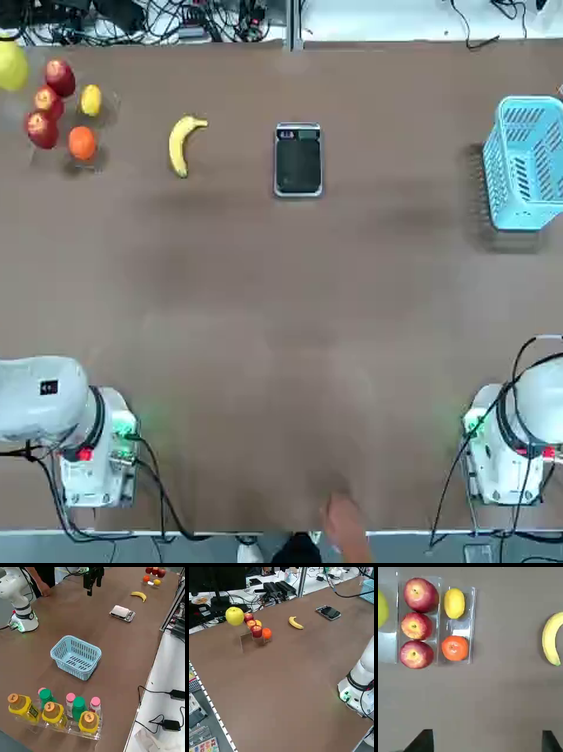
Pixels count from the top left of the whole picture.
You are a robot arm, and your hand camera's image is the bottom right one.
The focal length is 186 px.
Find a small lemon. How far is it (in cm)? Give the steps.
Pixel: (453, 602)
Edge pixels: (454, 588), (454, 619)
Apparent span = 619 - 588 = 31 px
True span: about 8.4 cm
Depth = focal length * true span / apparent span = 186 * 8.4 / 31 = 50.4 cm
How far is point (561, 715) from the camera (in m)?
0.639
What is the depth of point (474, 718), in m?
0.643
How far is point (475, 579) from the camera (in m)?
0.564
